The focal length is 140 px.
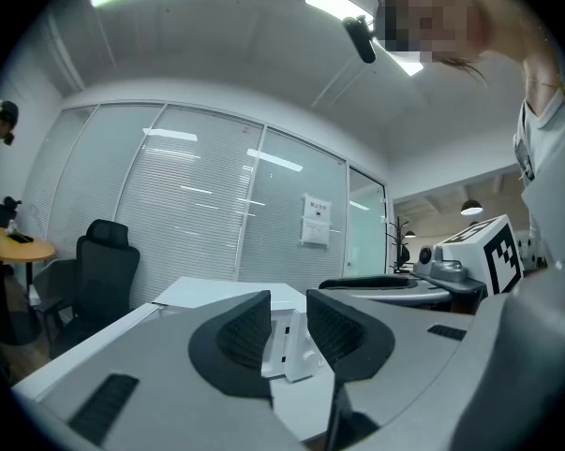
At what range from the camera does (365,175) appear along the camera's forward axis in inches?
70.29

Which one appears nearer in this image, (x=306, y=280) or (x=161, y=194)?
(x=161, y=194)

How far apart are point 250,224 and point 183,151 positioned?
2.792 ft

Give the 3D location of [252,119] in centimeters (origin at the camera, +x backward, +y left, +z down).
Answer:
(-119.3, 30.7, -105.5)

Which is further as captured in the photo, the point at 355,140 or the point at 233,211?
the point at 355,140

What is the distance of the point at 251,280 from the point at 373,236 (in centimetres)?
165.7

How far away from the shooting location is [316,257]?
1298 mm

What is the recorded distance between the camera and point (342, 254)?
1.419 metres

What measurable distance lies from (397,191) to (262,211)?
218.7 centimetres

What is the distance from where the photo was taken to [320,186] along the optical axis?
4.627 ft

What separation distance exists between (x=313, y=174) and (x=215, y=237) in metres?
1.104

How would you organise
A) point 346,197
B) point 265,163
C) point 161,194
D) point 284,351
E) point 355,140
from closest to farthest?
point 284,351 < point 161,194 < point 265,163 < point 346,197 < point 355,140

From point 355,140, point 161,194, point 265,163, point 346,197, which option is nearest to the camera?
point 161,194

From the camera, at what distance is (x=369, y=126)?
194.5 cm

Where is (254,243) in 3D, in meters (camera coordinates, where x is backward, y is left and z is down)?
(-1.113, 0.224, 0.146)

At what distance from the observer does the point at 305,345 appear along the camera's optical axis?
0.330 metres

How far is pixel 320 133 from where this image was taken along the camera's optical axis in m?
1.514

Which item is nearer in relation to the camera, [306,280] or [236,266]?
[236,266]

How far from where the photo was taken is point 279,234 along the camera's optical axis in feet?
3.922

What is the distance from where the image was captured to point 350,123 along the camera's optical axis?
1766 millimetres

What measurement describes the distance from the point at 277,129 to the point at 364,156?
135.6cm

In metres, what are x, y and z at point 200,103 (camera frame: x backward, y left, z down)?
(-1.021, 0.830, -1.202)

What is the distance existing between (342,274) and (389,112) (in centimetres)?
264.7
